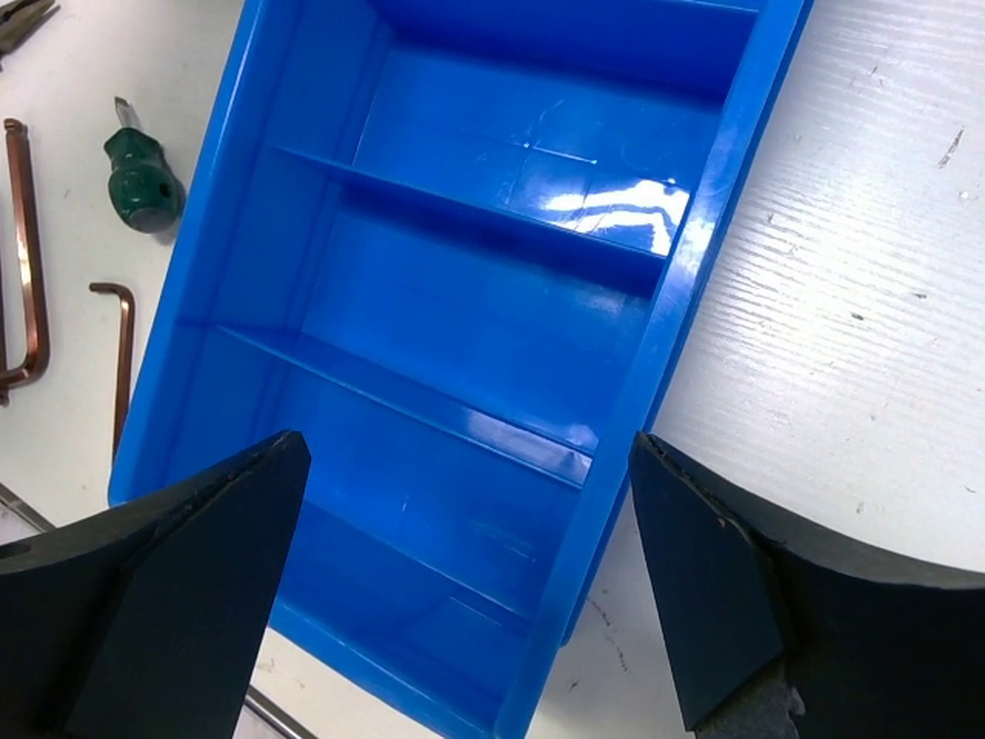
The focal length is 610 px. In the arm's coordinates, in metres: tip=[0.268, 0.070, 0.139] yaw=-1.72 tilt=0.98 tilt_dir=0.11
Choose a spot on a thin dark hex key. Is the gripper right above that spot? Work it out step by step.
Thin dark hex key: at (108, 288)
Where the gripper would land: (578, 428)
Gap right in the picture ~ -0.298 m
Gap up in the picture ~ 0.081 m
Picture right, in the arm's axes = (cos(yaw), sin(yaw)) = (cos(-1.72), sin(-1.72)) = (-0.149, -0.989)
Picture up, in the arm's axes = (-sin(yaw), cos(yaw)) = (0.989, -0.149)
Move = gap right * picture right + gap up * picture up = -0.298 * (-0.149, -0.989) + 0.081 * (0.989, -0.149) = (0.125, 0.283) m
New position = tip + move = (0.268, 0.070) + (0.125, 0.283) = (0.393, 0.353) m
Length of the move = sqrt(0.125**2 + 0.283**2) = 0.309 m
Lined up (within 0.02 m)? 0.309 >= 0.02, so no
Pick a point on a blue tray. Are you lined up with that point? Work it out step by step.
Blue tray: at (459, 207)
Where the gripper would land: (578, 428)
Gap right in the picture ~ -0.038 m
Gap up in the picture ~ 0.088 m
Picture right, in the arm's axes = (cos(yaw), sin(yaw)) = (cos(-1.72), sin(-1.72)) = (-0.149, -0.989)
Picture up, in the arm's axes = (-sin(yaw), cos(yaw)) = (0.989, -0.149)
Move = gap right * picture right + gap up * picture up = -0.038 * (-0.149, -0.989) + 0.088 * (0.989, -0.149) = (0.093, 0.024) m
New position = tip + move = (0.268, 0.070) + (0.093, 0.024) = (0.361, 0.094) m
Length of the move = sqrt(0.093**2 + 0.024**2) = 0.096 m
Lined up (within 0.02 m)? 0.096 >= 0.02, so no
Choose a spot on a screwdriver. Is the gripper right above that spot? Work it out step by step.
Screwdriver: at (145, 191)
Where the gripper would land: (578, 428)
Gap right in the picture ~ -0.238 m
Gap up in the picture ~ 0.126 m
Picture right, in the arm's axes = (cos(yaw), sin(yaw)) = (cos(-1.72), sin(-1.72)) = (-0.149, -0.989)
Picture up, in the arm's axes = (-sin(yaw), cos(yaw)) = (0.989, -0.149)
Move = gap right * picture right + gap up * picture up = -0.238 * (-0.149, -0.989) + 0.126 * (0.989, -0.149) = (0.160, 0.217) m
New position = tip + move = (0.268, 0.070) + (0.160, 0.217) = (0.428, 0.287) m
Length of the move = sqrt(0.160**2 + 0.217**2) = 0.270 m
Lined up (within 0.02 m)? 0.270 >= 0.02, so no
